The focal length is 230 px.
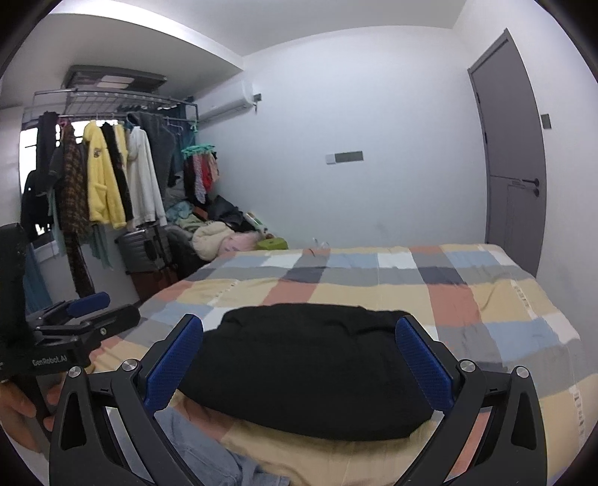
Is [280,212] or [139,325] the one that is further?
[280,212]

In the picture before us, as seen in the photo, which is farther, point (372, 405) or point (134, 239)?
point (134, 239)

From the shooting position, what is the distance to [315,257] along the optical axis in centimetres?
123.0

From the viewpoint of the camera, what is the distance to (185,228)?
2126 mm

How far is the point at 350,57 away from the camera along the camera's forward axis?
62.34 inches

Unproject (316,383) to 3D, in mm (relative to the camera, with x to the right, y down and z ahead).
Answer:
(32, 233, 357)

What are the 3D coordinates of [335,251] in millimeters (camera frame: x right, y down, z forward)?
(204, 4, 1273)

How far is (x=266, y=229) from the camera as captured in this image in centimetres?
244.0

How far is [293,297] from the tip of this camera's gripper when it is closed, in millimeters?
750

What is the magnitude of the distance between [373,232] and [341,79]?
60.30 inches

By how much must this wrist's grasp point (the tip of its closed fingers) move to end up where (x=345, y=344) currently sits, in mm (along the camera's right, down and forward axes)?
(87, 138, 270)

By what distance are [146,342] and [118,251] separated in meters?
1.861

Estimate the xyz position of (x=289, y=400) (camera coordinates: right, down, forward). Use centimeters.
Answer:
(-1.6, 27.0, 35.2)

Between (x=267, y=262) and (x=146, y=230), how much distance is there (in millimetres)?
1298

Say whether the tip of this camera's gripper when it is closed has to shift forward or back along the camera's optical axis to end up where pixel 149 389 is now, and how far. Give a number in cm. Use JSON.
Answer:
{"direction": "back", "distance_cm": 6.9}

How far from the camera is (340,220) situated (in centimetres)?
218.6

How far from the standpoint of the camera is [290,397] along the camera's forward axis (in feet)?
1.164

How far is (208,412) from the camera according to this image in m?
0.383

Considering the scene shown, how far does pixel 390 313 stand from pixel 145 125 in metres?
1.965

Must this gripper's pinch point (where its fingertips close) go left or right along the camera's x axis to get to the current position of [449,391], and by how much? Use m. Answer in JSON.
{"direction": "right", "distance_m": 0.054}

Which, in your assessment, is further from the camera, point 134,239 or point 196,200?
point 196,200

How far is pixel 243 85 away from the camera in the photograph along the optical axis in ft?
5.999

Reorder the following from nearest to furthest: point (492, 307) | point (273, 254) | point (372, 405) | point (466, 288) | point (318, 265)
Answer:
point (372, 405), point (492, 307), point (466, 288), point (318, 265), point (273, 254)

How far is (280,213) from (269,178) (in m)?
0.378

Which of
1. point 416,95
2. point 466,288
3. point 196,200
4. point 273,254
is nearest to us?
point 466,288

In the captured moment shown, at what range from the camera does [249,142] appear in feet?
7.120

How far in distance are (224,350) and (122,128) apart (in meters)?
1.590
